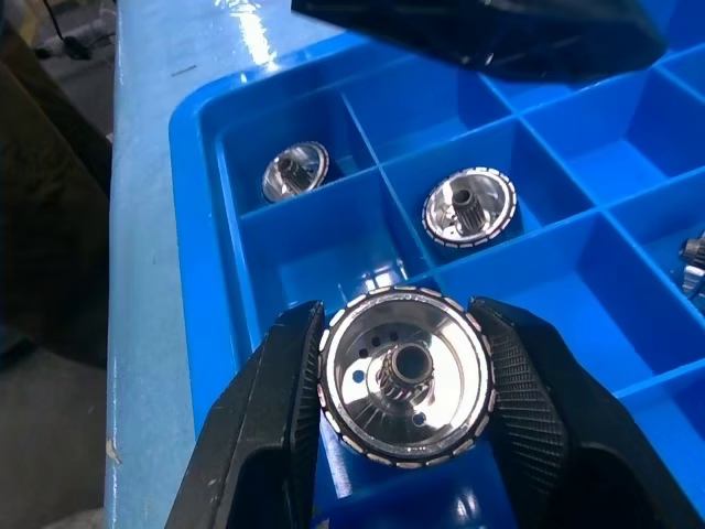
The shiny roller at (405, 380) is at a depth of 8.5 cm.
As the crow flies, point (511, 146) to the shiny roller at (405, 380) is 11.8 cm.
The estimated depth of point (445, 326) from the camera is 9.1 cm.
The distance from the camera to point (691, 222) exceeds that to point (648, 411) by 2.6 cm.
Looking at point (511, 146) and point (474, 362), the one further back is point (511, 146).
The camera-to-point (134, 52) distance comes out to 32.8 cm.
